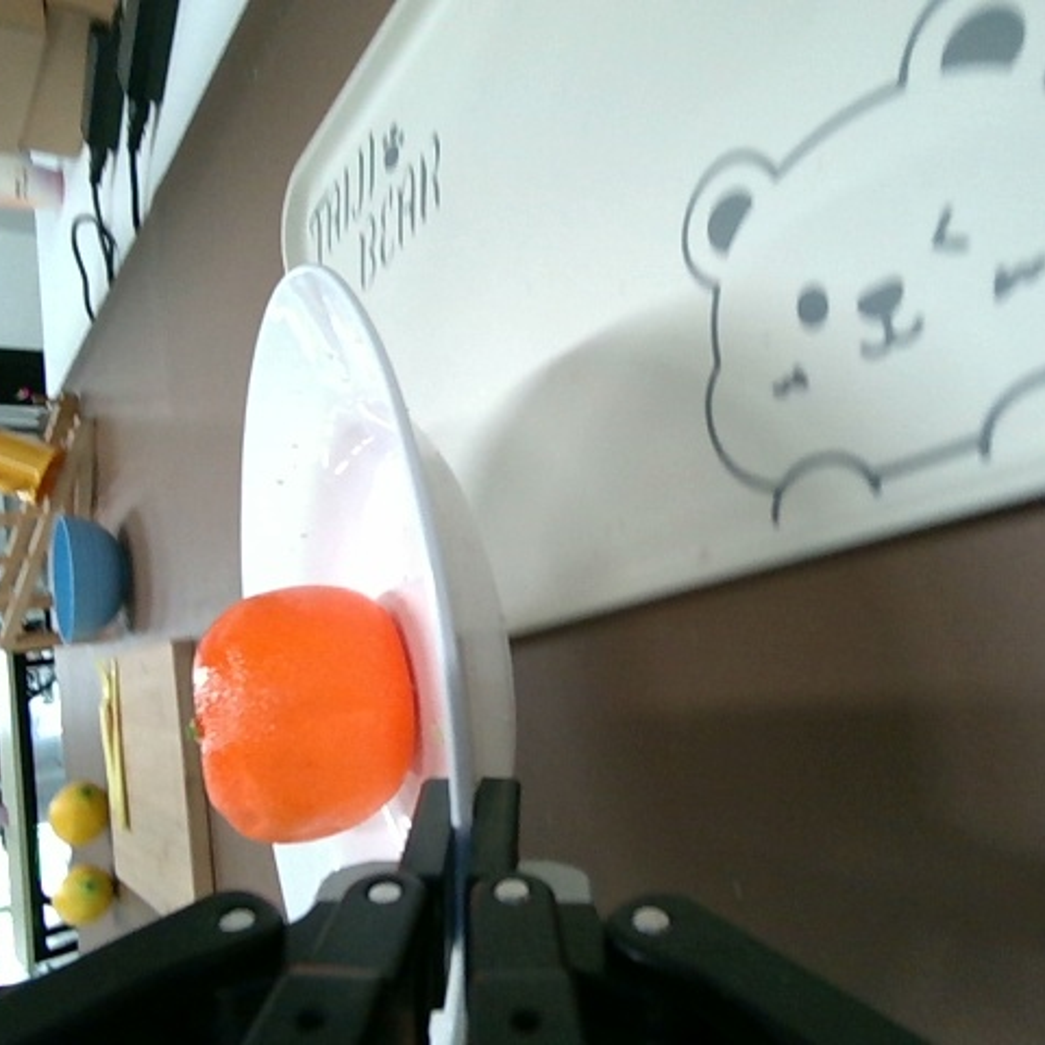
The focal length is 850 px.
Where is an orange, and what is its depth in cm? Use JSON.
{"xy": [303, 684], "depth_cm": 22.3}
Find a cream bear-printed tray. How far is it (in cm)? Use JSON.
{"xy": [734, 284], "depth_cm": 23.1}
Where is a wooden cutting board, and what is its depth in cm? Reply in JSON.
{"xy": [164, 865], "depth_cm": 73.4}
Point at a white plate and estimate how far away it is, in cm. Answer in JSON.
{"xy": [353, 506], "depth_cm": 26.8}
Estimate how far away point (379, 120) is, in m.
0.390
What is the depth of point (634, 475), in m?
0.264
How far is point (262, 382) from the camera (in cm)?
27.2
